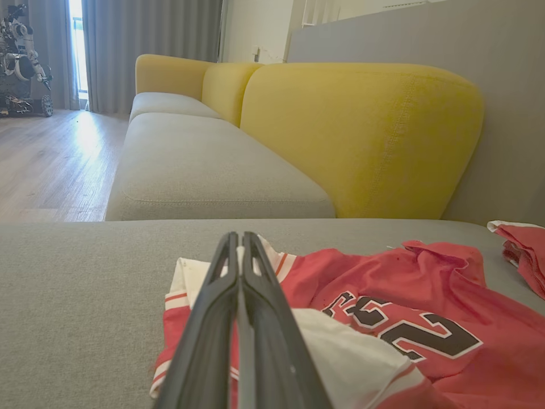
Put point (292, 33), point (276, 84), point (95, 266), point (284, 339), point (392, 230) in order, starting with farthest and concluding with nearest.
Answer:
point (292, 33) > point (276, 84) > point (392, 230) > point (95, 266) > point (284, 339)

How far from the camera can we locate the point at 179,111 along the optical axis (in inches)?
62.46

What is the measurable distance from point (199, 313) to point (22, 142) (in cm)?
240.7

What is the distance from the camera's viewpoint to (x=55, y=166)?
4.707ft

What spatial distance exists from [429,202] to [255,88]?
3.205ft

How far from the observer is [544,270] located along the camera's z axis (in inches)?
16.00

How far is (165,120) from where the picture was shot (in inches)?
48.06

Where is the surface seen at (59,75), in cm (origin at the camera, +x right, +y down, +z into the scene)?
(-232.0, -142.4, 277.8)

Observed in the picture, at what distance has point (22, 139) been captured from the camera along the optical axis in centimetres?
176.9

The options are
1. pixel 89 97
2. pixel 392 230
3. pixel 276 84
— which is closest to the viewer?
pixel 392 230

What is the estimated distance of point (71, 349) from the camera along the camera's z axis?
19.3 centimetres

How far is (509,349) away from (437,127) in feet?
1.84

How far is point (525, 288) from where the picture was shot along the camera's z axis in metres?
0.41

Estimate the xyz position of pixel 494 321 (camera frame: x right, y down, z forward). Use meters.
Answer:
(0.226, 0.119, 0.295)

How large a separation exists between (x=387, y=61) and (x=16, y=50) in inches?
125.77

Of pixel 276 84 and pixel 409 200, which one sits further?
pixel 276 84

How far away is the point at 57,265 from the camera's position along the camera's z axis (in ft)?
0.90

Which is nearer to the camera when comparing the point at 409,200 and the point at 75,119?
the point at 409,200

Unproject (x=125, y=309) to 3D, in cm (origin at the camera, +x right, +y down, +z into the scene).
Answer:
(-13.6, 9.8, 23.8)

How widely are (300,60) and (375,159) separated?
1.21m

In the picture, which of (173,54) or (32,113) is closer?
(32,113)

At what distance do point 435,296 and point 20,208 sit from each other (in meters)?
1.39

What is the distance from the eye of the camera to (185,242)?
1.177ft
